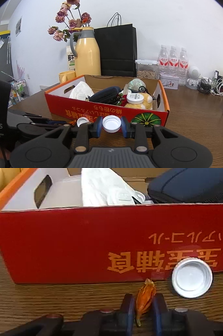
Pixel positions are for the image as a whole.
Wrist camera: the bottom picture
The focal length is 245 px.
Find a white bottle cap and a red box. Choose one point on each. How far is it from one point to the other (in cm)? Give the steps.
White bottle cap: pixel (191, 278), depth ≈ 17.9 cm
Red box: pixel (86, 242), depth ≈ 16.4 cm
Gap in the image plane ≈ 7.9 cm
Depth gap = 17.9 − 16.4 = 1.5 cm
Total distance = √(gap in the image plane² + depth gap²) = √(7.9² + 1.5²) = 8.0 cm
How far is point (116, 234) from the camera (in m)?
0.162
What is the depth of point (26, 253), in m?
0.166
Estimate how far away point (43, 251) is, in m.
0.166
